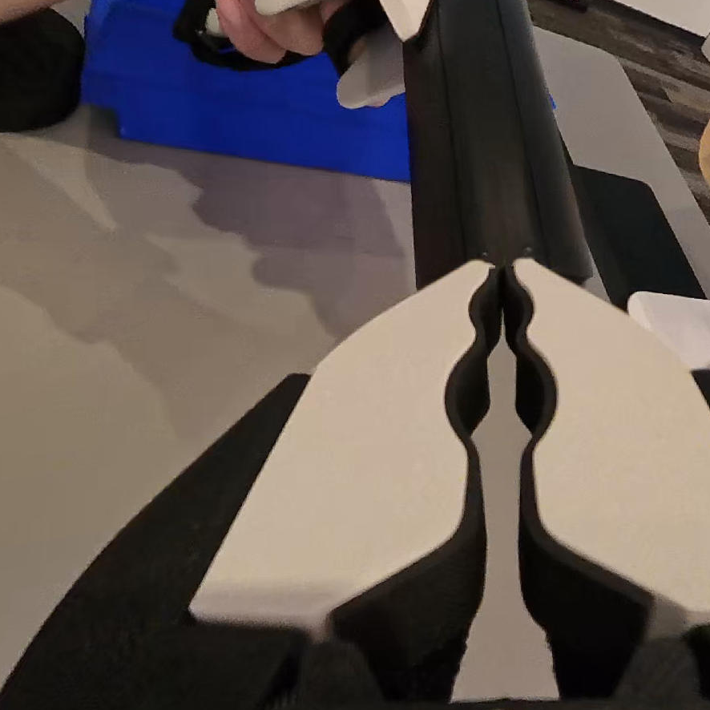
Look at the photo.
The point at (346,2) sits 0.26m from the camera.
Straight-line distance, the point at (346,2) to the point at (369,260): 0.20m.
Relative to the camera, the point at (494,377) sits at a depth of 0.42m.
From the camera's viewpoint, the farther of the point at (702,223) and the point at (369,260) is the point at (702,223).
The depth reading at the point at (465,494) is 0.08m.
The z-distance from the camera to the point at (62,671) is 0.07m.
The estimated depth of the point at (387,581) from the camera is 0.07m.
